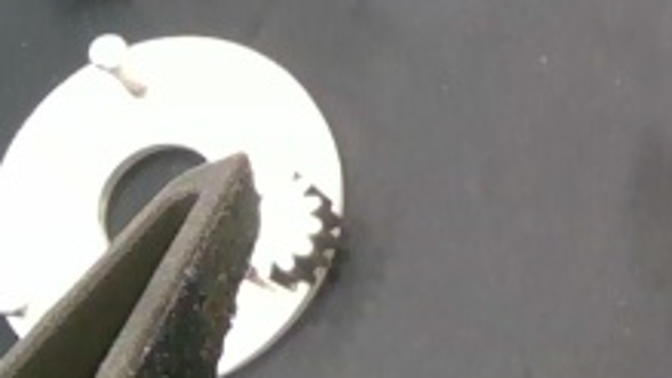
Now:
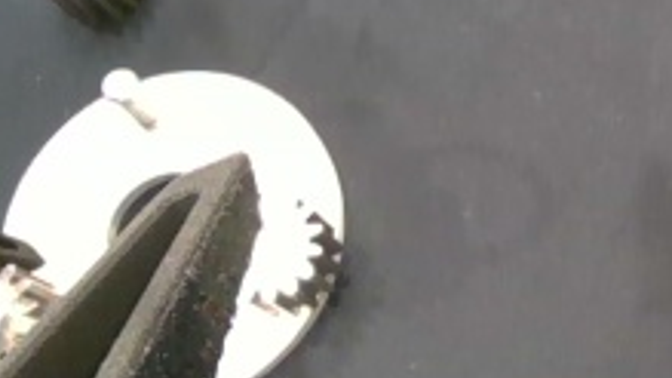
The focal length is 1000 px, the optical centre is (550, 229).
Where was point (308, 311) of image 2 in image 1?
[306, 287]
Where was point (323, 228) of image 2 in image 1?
[322, 202]
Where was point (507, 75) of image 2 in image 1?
[512, 40]
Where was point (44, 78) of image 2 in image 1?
[28, 43]
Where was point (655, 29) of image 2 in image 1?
out of view
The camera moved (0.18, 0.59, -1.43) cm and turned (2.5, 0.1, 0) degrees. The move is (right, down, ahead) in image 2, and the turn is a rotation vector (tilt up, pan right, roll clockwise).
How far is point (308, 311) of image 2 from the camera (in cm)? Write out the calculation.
Same point in image 1: (306, 287)
Lens distortion: small
Without the rotation = (306, 287) rotated by (-2.5, -0.1, 0) degrees = (303, 331)
Parallax in y = 331 − 311 = 20 px
Pixels from centre = 331 − 229 = 102 px
Depth = (focal length × move down − pixels from centre × move ahead) / parallax = (1000 × 0.59 − 102 × (-1.43)) / 20 = (590 − (-145.86)) / 20 = 735.86 / 20 = 36.8 cm
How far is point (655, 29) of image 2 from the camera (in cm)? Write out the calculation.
Same point in image 1: out of view, so can't triangulate
Estimated depth ≈ 40.4 cm
